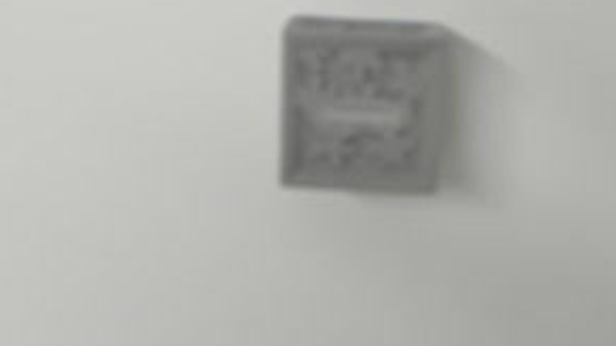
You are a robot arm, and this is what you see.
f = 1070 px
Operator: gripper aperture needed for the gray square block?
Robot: Close to 5.2 centimeters.
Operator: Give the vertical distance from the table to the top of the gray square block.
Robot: It reaches 4.7 centimeters.
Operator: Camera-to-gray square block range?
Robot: Maybe 35.7 centimeters.
